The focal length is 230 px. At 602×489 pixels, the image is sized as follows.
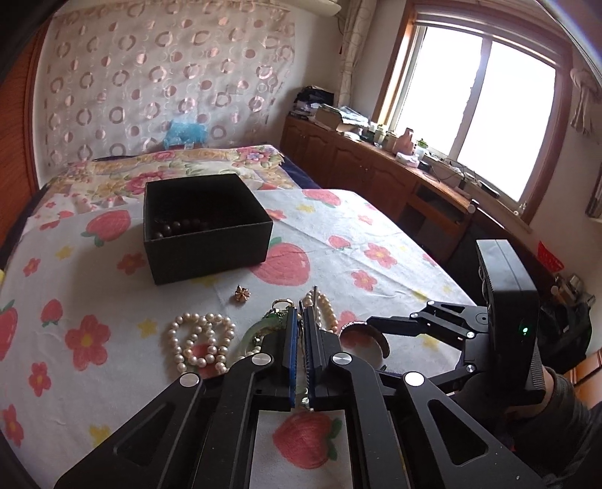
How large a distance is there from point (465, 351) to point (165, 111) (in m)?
2.192

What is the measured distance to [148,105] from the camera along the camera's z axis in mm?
1267

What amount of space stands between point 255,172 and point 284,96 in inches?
50.73

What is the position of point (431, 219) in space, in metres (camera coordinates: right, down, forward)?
(0.747, -0.209, 1.162)

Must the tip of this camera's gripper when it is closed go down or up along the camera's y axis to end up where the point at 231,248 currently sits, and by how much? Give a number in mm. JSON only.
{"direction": "up", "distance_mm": 42}

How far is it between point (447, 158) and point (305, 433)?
1867mm

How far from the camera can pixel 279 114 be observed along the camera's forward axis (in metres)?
1.970

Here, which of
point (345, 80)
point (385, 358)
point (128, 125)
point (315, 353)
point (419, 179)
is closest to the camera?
point (315, 353)

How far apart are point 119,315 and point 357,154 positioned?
1634 millimetres

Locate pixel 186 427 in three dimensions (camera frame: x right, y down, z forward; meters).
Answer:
(-0.032, 0.048, 0.046)

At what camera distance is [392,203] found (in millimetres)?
1349

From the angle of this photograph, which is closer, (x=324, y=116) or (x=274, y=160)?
(x=274, y=160)

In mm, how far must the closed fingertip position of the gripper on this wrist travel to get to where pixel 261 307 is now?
95

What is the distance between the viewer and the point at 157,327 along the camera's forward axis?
0.550ft

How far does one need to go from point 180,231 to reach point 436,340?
0.341m

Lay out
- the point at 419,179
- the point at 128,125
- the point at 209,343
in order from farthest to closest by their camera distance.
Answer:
1. the point at 128,125
2. the point at 419,179
3. the point at 209,343

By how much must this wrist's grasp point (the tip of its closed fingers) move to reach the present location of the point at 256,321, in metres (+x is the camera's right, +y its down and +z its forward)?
(-0.041, 0.025, 0.074)

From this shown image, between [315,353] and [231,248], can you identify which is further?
[231,248]

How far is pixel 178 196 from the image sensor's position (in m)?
0.267

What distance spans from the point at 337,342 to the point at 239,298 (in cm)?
14.3

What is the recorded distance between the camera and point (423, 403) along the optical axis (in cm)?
5.2

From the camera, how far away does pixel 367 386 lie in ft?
0.205

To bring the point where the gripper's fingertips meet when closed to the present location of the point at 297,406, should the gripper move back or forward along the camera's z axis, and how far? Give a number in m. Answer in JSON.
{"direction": "forward", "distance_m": 0.021}

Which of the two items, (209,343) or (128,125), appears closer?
(209,343)

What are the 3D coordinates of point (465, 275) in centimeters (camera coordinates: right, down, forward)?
(57.8, 6.9, 65.8)

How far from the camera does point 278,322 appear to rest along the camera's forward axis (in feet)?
0.617

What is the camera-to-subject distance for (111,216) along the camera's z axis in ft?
0.827
